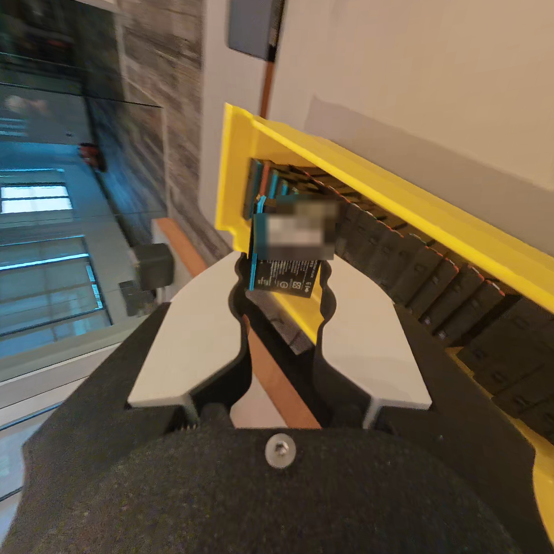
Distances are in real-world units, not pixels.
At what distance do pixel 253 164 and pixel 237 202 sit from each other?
0.130ft

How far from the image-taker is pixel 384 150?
0.206 metres

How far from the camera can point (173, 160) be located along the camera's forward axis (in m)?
2.440

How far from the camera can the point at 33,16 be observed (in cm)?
318.5

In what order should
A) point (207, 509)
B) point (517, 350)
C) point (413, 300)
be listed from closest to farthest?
point (207, 509)
point (517, 350)
point (413, 300)

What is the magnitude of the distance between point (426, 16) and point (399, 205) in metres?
0.157

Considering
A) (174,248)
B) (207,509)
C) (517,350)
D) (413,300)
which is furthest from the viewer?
(174,248)

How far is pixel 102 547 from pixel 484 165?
0.748 feet

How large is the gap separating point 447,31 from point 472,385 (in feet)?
0.698

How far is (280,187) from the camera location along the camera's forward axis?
0.658 ft

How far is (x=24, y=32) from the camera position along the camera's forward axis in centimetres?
328.0

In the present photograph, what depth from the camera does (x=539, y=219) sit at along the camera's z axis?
145 mm

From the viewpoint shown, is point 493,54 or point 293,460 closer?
point 293,460

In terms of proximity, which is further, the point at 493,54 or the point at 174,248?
the point at 174,248

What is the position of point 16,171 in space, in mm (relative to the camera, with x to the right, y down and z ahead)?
(-4895, -2010, 4955)

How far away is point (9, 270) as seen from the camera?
4.403 metres

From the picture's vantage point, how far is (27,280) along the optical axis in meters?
4.371

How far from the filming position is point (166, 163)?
2.606 meters

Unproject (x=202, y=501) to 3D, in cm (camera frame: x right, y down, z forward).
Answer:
(-1.2, 3.7, 4.4)

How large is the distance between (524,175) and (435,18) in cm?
11.6

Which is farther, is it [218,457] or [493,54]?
[493,54]

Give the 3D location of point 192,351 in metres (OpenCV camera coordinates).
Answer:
(-0.024, 0.021, 0.074)

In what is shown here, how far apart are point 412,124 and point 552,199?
0.100 meters
